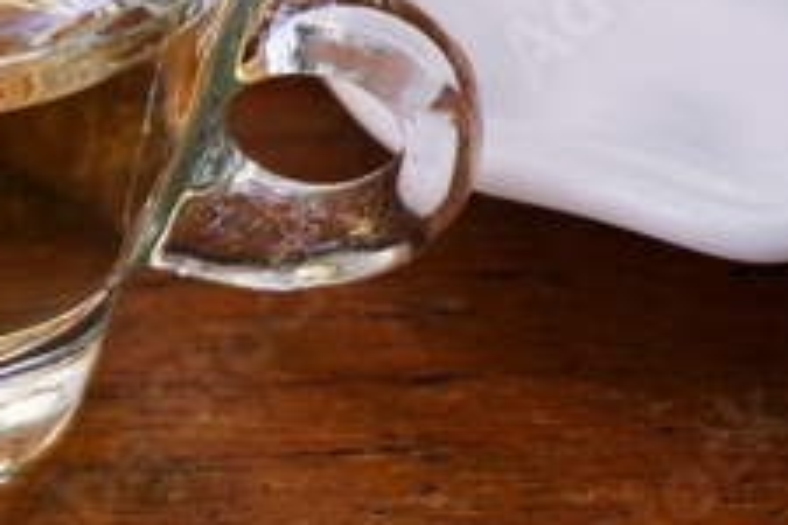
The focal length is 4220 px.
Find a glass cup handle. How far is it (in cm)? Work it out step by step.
Pixel: (348, 211)
Opposite edges: (236, 285), (422, 12)
Span in pixels = sqrt((422 - 236)^2 + (285 - 12)^2) = 330 px
True span: about 2.9 cm
Depth = focal length * true span / span in pixels = 4220 * 2.9 / 330 = 37.1 cm
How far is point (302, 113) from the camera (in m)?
0.422
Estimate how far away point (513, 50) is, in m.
0.423
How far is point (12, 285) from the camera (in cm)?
36.0
